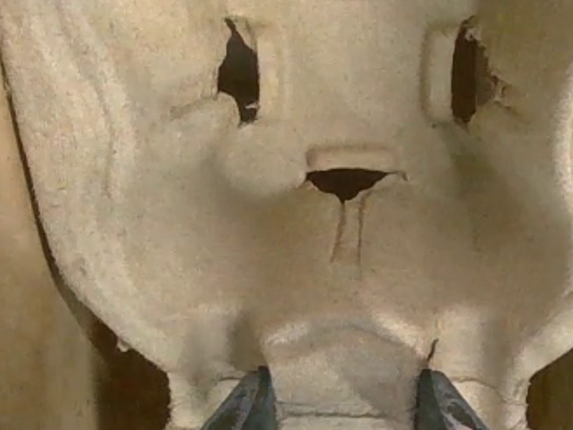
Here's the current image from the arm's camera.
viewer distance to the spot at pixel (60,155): 0.127 m
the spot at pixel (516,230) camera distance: 0.135 m
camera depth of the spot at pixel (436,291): 0.138 m
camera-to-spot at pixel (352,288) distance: 0.141 m
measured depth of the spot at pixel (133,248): 0.136 m
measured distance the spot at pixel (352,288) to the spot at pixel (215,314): 0.026 m
